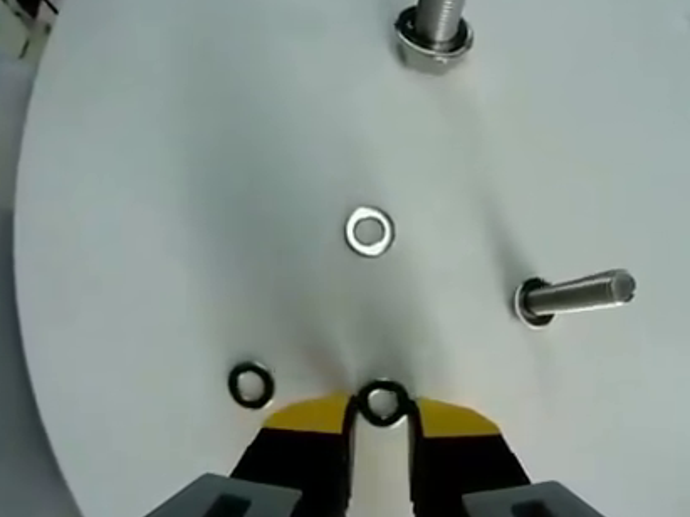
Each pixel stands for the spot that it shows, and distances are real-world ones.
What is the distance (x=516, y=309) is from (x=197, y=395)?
0.13 meters

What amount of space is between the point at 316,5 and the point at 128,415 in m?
0.23

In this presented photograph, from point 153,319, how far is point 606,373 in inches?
7.64

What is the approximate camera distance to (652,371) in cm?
11.3

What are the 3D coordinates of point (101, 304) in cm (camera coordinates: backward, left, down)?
(-13.8, 11.4, 2.2)

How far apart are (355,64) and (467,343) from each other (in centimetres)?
13.2

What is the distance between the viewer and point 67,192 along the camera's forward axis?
15.1 centimetres

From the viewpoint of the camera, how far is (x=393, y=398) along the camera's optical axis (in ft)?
0.40

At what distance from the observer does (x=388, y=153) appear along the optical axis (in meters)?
0.14

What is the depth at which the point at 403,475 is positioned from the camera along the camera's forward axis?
0.383ft

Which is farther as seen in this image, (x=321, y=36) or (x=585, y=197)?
(x=321, y=36)

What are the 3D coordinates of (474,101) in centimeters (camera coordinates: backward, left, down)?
(-14.3, -5.8, -7.1)

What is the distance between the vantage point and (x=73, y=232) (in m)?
0.15

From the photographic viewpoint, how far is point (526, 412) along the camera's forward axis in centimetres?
11.7

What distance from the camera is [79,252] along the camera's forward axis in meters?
0.14

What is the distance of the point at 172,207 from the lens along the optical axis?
0.14 meters

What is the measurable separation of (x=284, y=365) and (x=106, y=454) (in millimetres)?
109

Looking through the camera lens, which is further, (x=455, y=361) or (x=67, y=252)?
(x=67, y=252)

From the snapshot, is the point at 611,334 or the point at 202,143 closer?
the point at 611,334

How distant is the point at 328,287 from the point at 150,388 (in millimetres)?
90

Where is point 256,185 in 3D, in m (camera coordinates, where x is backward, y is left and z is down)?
(-0.142, 0.037, -0.030)
